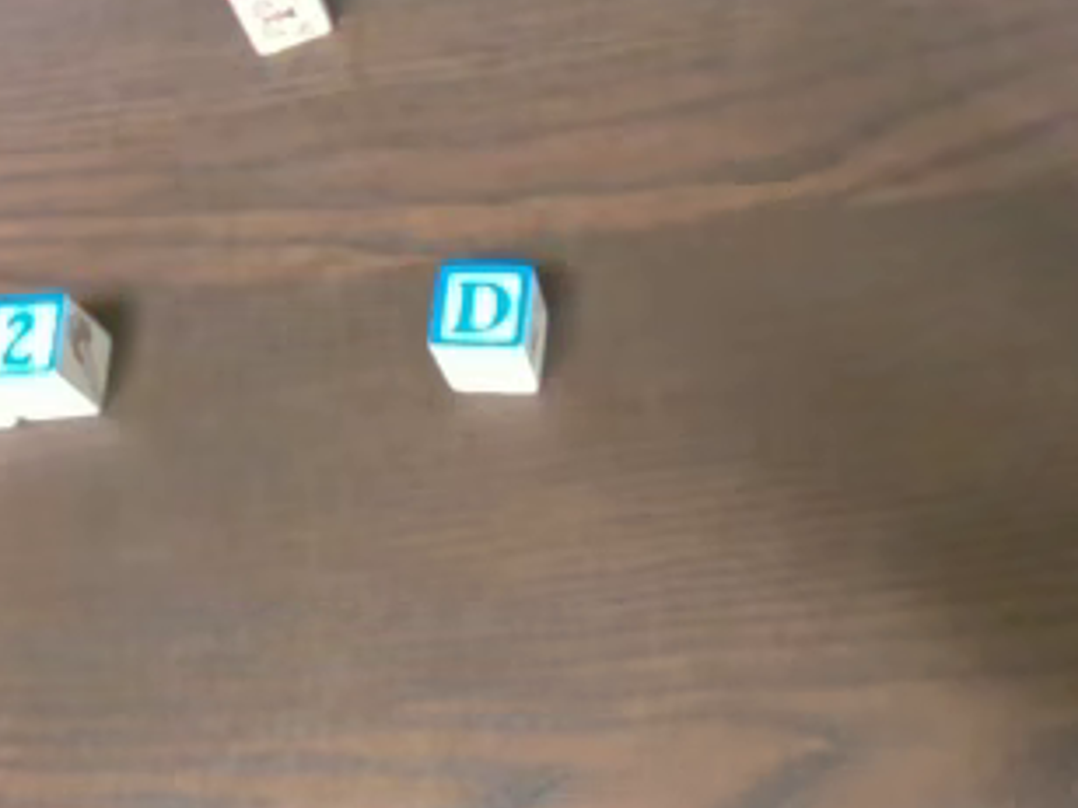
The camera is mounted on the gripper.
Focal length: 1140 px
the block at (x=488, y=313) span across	4cm
